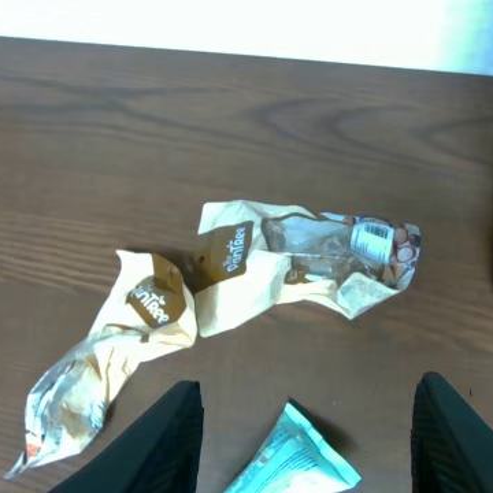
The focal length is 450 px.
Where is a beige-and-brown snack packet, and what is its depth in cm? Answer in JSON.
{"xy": [144, 327], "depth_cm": 38.5}
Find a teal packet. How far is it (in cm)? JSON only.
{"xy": [299, 466], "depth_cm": 34.0}
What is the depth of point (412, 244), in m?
0.433
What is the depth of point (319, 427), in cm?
38.8
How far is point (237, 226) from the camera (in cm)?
44.4
